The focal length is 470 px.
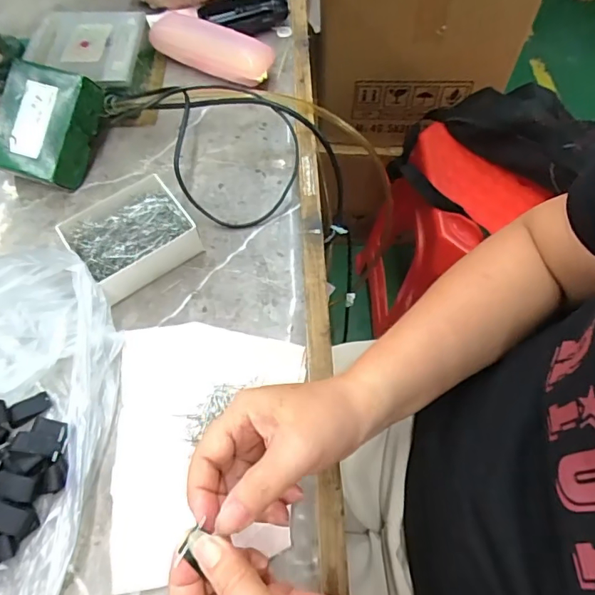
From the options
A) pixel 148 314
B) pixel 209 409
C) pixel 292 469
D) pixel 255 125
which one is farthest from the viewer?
pixel 255 125

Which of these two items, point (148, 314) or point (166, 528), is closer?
point (166, 528)

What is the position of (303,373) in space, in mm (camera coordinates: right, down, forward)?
(5, 63, 389)

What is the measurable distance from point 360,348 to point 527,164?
0.384m

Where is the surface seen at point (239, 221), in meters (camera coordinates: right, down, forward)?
(-0.056, -0.074, 0.455)

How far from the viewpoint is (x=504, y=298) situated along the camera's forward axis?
0.334 m

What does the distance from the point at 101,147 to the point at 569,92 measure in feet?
5.097

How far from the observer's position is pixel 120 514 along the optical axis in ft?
1.092

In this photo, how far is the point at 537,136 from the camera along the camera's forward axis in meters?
0.636

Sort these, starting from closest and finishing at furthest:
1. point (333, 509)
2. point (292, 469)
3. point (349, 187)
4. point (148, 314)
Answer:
point (292, 469), point (333, 509), point (148, 314), point (349, 187)

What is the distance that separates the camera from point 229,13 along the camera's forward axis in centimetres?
57.9

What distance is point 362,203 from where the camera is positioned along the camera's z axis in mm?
1044

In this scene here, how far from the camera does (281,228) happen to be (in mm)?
449

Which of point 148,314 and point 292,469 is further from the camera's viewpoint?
point 148,314

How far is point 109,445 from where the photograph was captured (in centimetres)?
36.1

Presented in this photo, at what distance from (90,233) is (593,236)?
372mm

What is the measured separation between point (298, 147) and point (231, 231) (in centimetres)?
10.5

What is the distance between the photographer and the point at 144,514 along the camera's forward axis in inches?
13.17

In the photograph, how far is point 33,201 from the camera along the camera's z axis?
1.546 feet

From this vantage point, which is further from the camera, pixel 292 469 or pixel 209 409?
pixel 209 409

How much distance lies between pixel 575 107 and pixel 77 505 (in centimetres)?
174.2

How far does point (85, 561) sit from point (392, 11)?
2.447 ft

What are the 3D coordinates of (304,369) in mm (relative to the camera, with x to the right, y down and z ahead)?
(6, 59, 389)
